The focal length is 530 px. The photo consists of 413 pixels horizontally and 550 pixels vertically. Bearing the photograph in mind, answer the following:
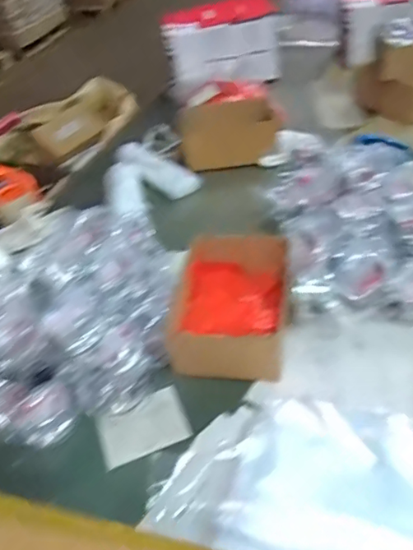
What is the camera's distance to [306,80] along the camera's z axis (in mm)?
1372

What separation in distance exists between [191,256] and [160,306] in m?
0.092

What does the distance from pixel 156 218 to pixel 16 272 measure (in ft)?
1.175

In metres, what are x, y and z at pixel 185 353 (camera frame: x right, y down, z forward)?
(-0.028, 0.103, 0.705)

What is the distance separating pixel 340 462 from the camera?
1.975 ft

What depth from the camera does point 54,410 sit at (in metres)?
0.660

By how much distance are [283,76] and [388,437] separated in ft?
3.497

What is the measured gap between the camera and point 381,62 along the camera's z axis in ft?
3.628

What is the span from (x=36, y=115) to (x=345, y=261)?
48.54 inches

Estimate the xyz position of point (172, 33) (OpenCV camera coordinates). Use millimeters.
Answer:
(-87, -614, 1308)

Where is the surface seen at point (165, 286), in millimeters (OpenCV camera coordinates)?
(-59, 16, 761)

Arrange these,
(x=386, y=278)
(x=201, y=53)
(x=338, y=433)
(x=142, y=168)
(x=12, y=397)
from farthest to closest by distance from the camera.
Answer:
(x=201, y=53) → (x=142, y=168) → (x=386, y=278) → (x=12, y=397) → (x=338, y=433)

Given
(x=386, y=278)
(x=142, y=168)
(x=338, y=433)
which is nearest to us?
(x=338, y=433)

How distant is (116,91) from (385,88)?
0.947 meters

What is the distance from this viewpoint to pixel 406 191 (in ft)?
2.679

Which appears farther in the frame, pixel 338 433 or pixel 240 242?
pixel 240 242

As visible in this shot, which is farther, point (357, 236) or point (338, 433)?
point (357, 236)

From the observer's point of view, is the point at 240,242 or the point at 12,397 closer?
the point at 12,397

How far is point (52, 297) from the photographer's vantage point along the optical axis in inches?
27.01

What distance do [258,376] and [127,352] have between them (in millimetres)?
173

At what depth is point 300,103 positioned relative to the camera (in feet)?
4.465

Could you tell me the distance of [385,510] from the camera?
22.25 inches

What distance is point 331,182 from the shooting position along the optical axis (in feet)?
2.841
